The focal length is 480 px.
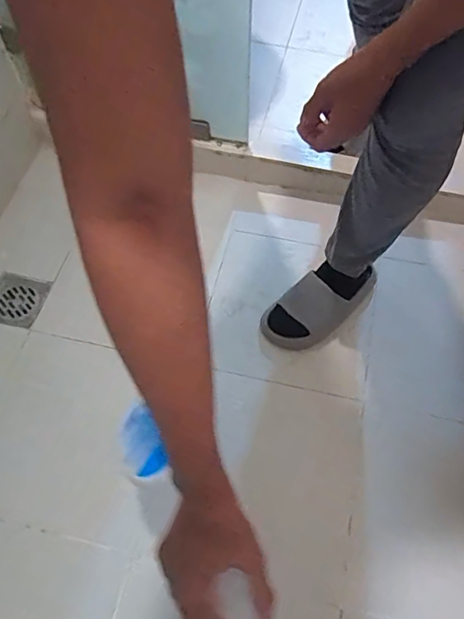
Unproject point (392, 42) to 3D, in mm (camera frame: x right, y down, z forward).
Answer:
(145, -239, 423)

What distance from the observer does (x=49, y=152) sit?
3.521ft

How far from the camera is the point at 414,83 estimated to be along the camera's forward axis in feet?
1.605

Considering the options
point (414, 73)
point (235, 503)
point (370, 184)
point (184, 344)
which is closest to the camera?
point (184, 344)

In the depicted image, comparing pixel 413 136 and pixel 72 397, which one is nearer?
pixel 413 136

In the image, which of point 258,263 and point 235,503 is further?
point 258,263

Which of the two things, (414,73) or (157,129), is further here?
(414,73)

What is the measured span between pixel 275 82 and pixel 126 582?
112.2 centimetres

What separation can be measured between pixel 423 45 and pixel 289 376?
553 millimetres

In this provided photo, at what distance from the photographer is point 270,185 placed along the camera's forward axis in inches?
40.39

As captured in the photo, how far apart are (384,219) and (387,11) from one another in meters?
0.267

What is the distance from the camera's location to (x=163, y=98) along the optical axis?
0.257m

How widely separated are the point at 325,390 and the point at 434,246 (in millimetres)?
403

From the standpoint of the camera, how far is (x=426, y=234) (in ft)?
3.174

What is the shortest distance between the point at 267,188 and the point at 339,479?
23.77 inches

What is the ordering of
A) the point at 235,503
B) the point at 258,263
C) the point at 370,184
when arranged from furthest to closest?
the point at 258,263
the point at 370,184
the point at 235,503

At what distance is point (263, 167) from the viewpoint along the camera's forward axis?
1027 mm

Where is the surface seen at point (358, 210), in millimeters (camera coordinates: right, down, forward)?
(182, -141, 676)

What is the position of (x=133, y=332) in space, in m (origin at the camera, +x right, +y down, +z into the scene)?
(-0.062, 0.014, 0.308)

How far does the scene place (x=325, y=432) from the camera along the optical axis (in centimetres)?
79.5

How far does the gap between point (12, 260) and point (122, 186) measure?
0.849 m

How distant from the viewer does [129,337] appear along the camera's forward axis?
31.1cm

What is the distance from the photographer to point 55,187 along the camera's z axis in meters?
1.097
